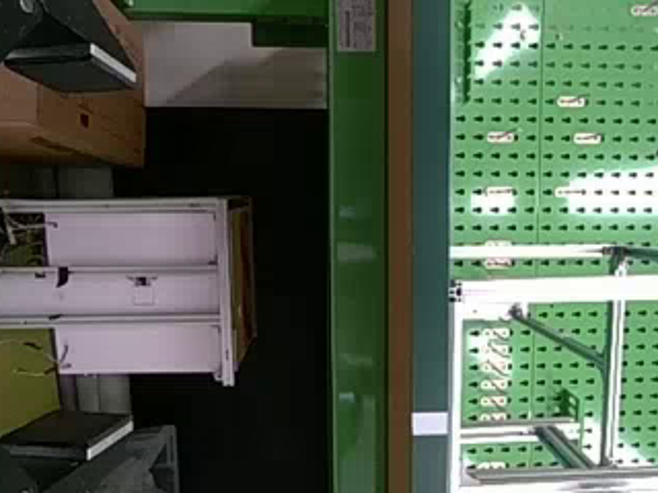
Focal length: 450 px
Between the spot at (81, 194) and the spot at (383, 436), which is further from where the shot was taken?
The spot at (81, 194).
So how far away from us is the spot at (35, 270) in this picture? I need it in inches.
Approximately 32.8 in.
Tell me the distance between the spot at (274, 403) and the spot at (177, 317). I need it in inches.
Approximately 21.6 in.
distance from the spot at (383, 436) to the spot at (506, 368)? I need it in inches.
Approximately 35.2 in.
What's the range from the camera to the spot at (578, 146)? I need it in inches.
Approximately 47.5 in.
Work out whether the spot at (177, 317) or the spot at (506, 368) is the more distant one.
The spot at (506, 368).
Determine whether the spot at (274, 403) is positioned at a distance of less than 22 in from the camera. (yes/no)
No.
